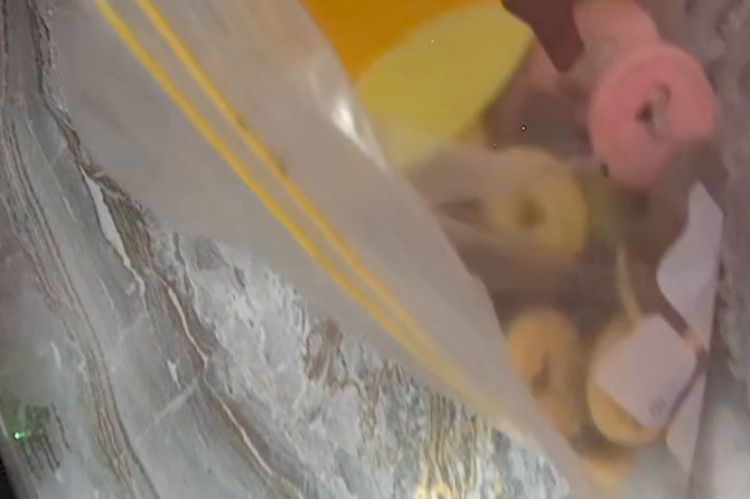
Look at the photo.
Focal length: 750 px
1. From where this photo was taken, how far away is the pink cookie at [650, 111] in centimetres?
Approx. 17.0 centimeters
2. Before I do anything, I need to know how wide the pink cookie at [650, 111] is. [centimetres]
Approx. 3.0 centimeters
